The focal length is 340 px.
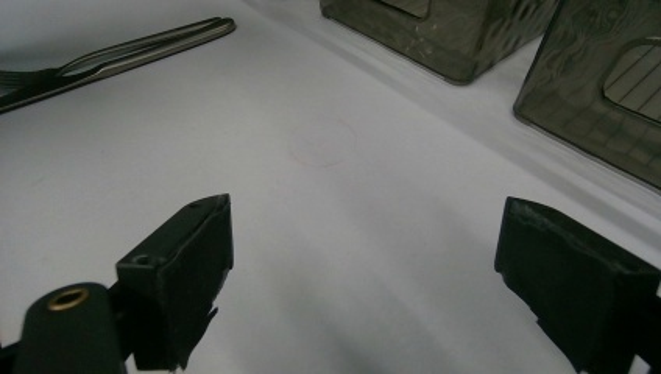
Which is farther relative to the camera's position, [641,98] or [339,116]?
[339,116]

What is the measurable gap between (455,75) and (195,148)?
0.167m

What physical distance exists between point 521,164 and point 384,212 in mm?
77

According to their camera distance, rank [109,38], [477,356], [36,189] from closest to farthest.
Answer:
[477,356] → [36,189] → [109,38]

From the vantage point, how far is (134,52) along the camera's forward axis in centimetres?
26.6

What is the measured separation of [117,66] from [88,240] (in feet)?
0.499

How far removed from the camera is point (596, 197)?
0.518ft

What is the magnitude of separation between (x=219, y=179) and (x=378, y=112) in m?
0.101

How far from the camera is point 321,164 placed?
18.5cm

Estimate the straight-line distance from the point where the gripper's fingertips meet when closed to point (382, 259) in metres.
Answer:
0.046

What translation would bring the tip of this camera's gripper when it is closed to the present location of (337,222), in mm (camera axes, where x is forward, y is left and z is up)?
(49, 5, -10)

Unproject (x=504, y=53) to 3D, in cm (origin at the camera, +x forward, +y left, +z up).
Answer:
(22.4, -11.6, 8.9)

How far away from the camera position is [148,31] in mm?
294

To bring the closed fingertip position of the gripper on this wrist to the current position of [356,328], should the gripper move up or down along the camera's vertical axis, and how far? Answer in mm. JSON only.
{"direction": "down", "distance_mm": 48}

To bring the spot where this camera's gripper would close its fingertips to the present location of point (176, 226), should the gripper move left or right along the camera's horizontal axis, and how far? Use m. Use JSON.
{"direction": "left", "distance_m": 0.044}

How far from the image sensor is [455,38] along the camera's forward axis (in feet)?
0.649

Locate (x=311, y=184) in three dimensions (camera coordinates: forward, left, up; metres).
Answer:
(0.177, 0.010, 0.001)

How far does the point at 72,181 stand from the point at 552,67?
0.265 m

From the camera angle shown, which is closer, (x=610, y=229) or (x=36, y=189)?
(x=610, y=229)

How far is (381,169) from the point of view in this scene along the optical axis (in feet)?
0.588

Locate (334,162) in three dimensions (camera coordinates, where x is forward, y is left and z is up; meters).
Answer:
(0.185, -0.002, 0.013)

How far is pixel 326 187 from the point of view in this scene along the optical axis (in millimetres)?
175

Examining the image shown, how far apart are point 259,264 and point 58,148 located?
160 millimetres

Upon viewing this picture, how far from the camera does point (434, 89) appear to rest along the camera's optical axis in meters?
0.216

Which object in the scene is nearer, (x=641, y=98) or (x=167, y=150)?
(x=641, y=98)

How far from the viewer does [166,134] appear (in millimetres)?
210

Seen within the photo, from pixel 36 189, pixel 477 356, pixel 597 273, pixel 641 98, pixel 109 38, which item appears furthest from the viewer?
pixel 109 38
